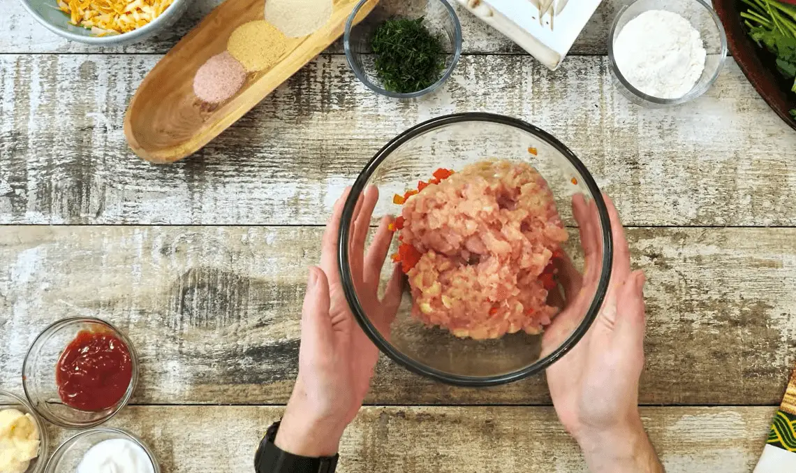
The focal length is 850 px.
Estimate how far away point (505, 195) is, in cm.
65.4
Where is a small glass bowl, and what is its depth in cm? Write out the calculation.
Pixel: (47, 374)
Endpoints: (61, 426), (73, 317)
Size in the image = √((73 - 61)² + (426 - 317)²) = 110 px
True size ≈ 9.7 cm
Distance from the camera = focal length × true size / size in the image = 850 × 9.7 / 110 = 75.0 cm
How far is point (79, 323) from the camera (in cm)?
75.6
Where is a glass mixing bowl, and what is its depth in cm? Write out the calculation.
Pixel: (458, 154)
Endpoints: (470, 386), (479, 113)
Size in the image = √((479 - 470)² + (386 - 113)²) = 273 px
True size ≈ 21.1 cm
Distance from the camera = focal length × true size / size in the image = 850 × 21.1 / 273 = 65.7 cm
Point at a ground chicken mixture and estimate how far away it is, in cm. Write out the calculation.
Pixel: (481, 249)
Endpoints: (479, 163), (484, 337)
Size in the image = √((484 - 479)² + (337 - 163)²) = 174 px
True size ≈ 13.2 cm
Distance from the camera = focal length × true size / size in the image = 850 × 13.2 / 174 = 64.5 cm
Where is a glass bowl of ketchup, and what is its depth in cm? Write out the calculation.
Pixel: (79, 372)
Endpoints: (28, 399), (132, 345)
Size in the image = √((132 - 28)² + (399 - 345)²) = 117 px
True size ≈ 10.4 cm
Distance from the camera = focal length × true size / size in the image = 850 × 10.4 / 117 = 75.6 cm
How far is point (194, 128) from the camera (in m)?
0.768
